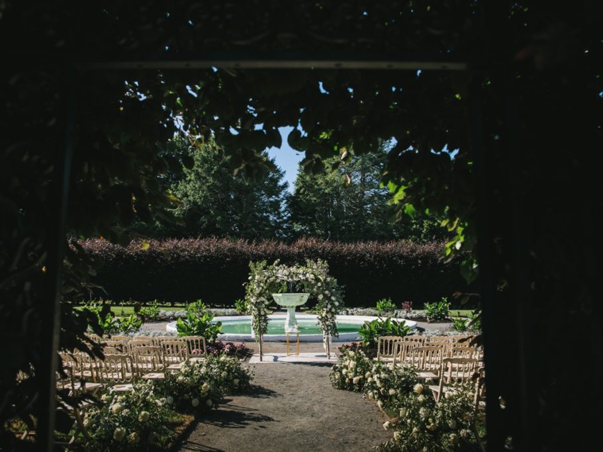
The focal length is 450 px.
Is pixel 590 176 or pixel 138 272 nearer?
pixel 590 176

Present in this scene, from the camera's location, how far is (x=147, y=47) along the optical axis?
1839 mm

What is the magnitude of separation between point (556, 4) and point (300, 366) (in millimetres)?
9280

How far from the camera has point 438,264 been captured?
2292 centimetres

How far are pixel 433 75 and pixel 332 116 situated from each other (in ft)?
2.36

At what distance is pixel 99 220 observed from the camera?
239cm

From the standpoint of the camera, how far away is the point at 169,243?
25502mm

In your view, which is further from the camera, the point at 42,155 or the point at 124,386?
the point at 124,386

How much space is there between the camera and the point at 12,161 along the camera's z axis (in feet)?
5.84

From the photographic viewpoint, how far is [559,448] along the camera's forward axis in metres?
1.98

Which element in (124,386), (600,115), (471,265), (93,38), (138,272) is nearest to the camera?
(93,38)

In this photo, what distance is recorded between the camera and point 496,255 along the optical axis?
6.71 feet

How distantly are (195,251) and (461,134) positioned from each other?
21.2 m

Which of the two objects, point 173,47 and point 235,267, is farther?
point 235,267

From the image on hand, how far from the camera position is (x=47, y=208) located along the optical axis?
1833 millimetres

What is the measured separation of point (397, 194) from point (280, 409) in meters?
4.89

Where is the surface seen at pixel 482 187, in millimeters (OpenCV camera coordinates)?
(753, -159, 1903)

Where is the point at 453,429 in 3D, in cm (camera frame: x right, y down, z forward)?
(171, 229, 513)

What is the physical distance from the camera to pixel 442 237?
128 feet

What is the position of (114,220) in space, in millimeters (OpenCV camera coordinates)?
(-1162, -37, 2792)

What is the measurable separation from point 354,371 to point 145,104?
22.1 feet

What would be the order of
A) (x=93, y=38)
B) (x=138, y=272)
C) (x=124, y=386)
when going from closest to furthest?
(x=93, y=38)
(x=124, y=386)
(x=138, y=272)

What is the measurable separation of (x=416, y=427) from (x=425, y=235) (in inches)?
1405
